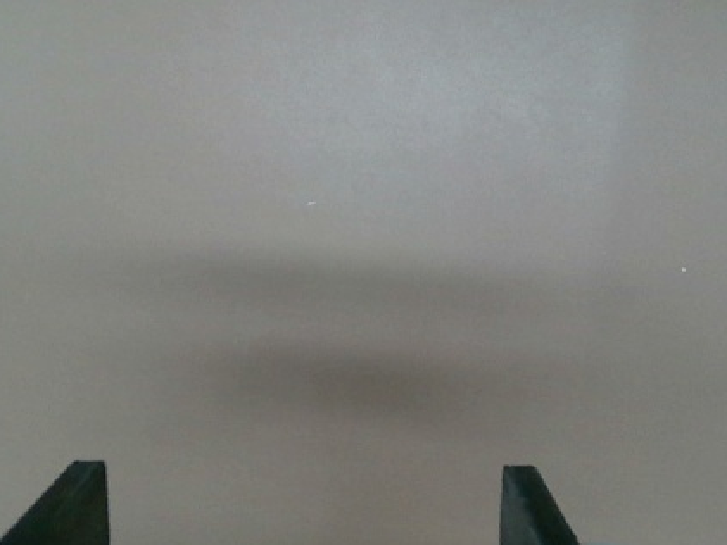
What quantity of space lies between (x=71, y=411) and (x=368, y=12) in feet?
1.229

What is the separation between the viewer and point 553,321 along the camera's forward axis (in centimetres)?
49.4

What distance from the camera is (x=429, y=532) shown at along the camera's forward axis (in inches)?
20.68

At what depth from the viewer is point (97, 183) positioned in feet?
1.602

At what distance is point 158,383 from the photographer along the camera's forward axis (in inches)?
20.18

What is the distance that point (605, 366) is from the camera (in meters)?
0.499

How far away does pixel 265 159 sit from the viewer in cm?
48.1

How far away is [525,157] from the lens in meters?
0.475

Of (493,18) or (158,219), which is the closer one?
(493,18)

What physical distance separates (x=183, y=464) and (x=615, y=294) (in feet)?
1.145

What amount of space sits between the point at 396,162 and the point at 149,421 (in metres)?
0.273

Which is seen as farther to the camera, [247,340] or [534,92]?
[247,340]

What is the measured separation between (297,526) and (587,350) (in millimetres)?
258

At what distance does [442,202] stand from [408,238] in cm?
3.6

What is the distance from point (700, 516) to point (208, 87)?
48.4 cm

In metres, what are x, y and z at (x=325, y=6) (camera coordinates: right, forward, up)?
(-0.027, 0.460, 0.189)

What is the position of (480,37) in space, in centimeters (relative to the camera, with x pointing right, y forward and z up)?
(8.2, 46.1, 16.6)

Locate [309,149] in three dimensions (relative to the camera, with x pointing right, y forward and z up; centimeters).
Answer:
(-3.9, 47.8, 8.9)

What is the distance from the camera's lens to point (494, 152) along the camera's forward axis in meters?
0.475

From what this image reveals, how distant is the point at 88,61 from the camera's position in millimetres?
473
